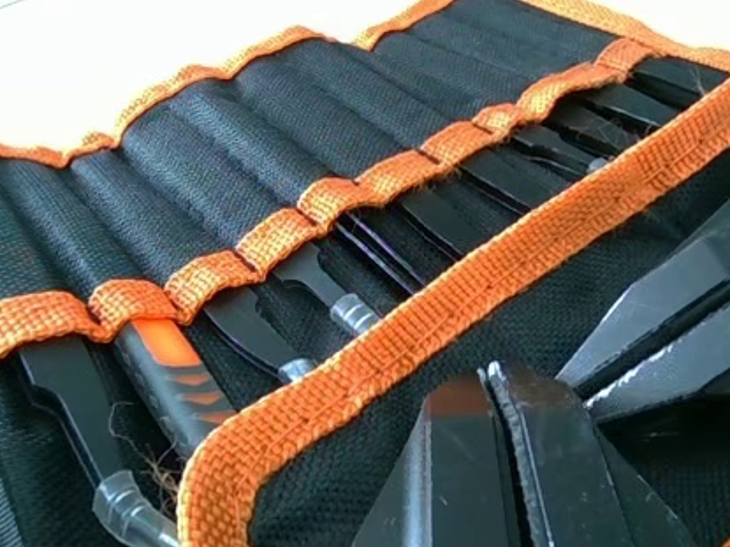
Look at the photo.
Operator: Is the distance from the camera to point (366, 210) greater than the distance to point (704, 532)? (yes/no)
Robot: Yes
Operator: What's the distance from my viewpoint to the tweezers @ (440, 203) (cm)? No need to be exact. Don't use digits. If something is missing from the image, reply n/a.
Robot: Fourteen centimetres
